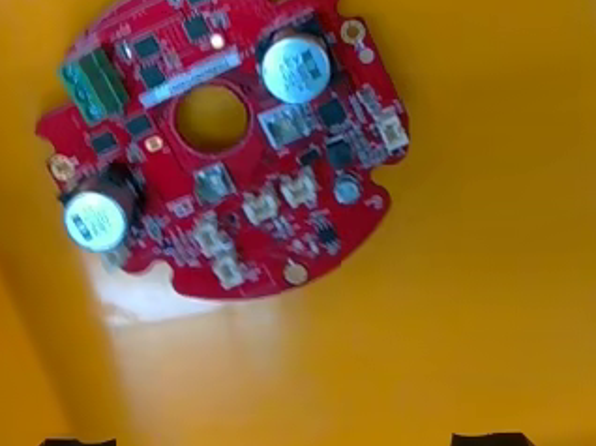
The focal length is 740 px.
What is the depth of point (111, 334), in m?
0.232
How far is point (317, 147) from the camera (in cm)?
19.1
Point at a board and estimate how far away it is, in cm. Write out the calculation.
Pixel: (218, 132)
Opposite edges: (57, 187), (392, 82)
Size in the image = √((392 - 57)² + (187 - 82)²) = 351 px
Real size ≈ 9.1 cm
Distance from the camera = focal length · real size / size in the image = 740 · 9.1 / 351 = 19.2 cm
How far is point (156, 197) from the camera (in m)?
0.195
